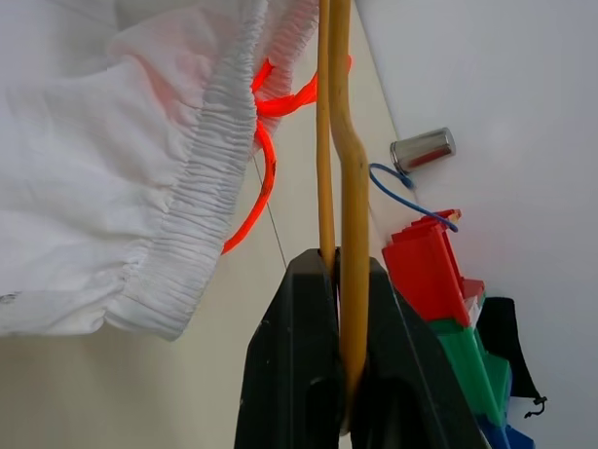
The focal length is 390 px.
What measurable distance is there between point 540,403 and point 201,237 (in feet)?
2.133

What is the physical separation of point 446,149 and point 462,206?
3.94 inches

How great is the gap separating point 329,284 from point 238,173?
4.7cm

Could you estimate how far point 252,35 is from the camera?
0.103 meters

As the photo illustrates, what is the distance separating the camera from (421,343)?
0.063 metres

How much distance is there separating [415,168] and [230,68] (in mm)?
531

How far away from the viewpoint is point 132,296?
9.3 cm

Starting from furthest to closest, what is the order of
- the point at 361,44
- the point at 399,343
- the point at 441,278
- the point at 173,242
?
the point at 361,44 > the point at 441,278 > the point at 173,242 > the point at 399,343

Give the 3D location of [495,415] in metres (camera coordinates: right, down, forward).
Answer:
(0.225, 0.219, 0.436)

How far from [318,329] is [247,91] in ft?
0.229

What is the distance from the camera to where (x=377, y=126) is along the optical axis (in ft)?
1.888

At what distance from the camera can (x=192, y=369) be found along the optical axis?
8.02 inches

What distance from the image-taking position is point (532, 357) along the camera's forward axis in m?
0.575

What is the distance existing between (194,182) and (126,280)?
3.1 cm

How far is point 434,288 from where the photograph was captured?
44.5 centimetres

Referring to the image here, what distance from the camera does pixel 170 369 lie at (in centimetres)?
19.3

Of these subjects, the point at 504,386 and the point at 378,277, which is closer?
the point at 378,277

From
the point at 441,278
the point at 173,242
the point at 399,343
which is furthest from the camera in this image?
the point at 441,278

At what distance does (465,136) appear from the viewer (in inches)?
23.12

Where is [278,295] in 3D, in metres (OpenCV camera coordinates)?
(-0.004, 0.014, 0.073)

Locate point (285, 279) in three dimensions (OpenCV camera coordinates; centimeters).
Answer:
(-0.3, 1.1, 7.6)

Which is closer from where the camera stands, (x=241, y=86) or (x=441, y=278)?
(x=241, y=86)
